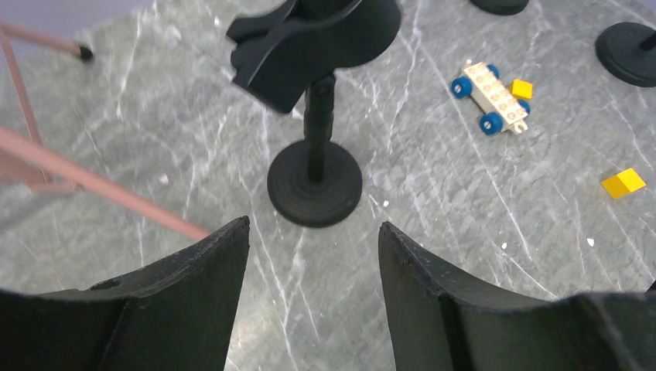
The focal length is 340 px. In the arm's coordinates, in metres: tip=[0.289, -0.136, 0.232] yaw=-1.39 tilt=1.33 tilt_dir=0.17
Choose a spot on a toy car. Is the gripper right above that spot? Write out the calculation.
Toy car: pixel (507, 110)
Where the gripper would land: (310, 294)
Offset right in the picture ≈ 0.239 m
Offset up in the picture ≈ 0.223 m
Picture right, in the arm's axes = (cos(yaw), sin(yaw)) = (cos(-1.39), sin(-1.39)) = (0.180, -0.984)
Picture up, in the arm's axes = (-sin(yaw), cos(yaw)) = (0.984, 0.180)
Move = offset right × picture right + offset up × picture up = 0.239 × (0.180, -0.984) + 0.223 × (0.984, 0.180) = (0.262, -0.195) m
Goal = tip + move = (0.289, -0.136) + (0.262, -0.195) = (0.551, -0.331) m
Length of the move = √(0.262² + (-0.195)²) = 0.327 m
Lined up (within 0.02 m)? 0.327 ≥ 0.02, so no
